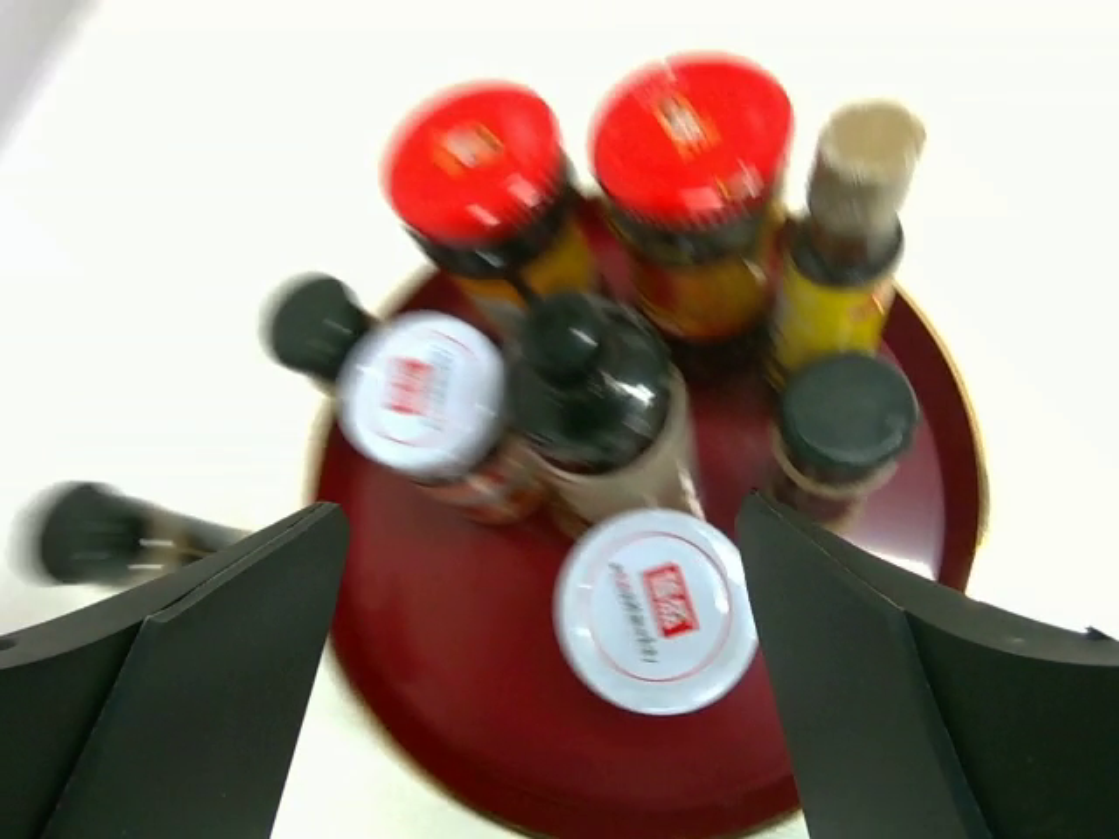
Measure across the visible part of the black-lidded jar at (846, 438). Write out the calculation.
Real size ~ 3.8 cm
Opposite edges: (781, 403), (895, 464)
Size in the image = sqrt((895 - 781)**2 + (464 - 403)**2) = 129 px
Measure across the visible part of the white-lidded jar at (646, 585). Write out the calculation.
Real size ~ 6.1 cm
Opposite edges: (631, 513), (673, 713)
Size in the image = sqrt((673 - 631)**2 + (713 - 513)**2) = 204 px
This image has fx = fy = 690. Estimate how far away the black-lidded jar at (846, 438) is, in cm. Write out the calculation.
Depth = focal length * real size / size in the image = 690 * 3.8 / 129 = 20.3 cm
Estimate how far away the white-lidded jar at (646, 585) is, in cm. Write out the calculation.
Depth = focal length * real size / size in the image = 690 * 6.1 / 204 = 20.6 cm
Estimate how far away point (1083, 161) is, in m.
0.333
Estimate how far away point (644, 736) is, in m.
0.286
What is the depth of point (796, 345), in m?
0.269
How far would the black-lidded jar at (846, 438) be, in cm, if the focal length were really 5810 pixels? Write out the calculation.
Depth = focal length * real size / size in the image = 5810 * 3.8 / 129 = 171.1 cm
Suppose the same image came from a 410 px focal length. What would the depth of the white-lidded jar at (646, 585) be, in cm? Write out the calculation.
Depth = focal length * real size / size in the image = 410 * 6.1 / 204 = 12.3 cm
